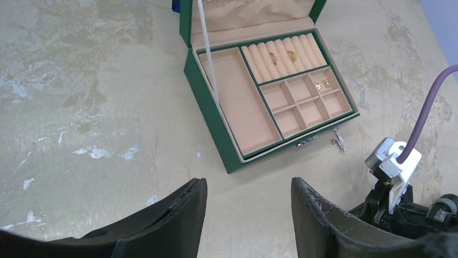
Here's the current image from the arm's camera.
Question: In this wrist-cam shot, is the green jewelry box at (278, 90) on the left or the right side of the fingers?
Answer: right

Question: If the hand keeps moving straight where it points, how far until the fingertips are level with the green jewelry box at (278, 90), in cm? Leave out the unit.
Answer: 24.0

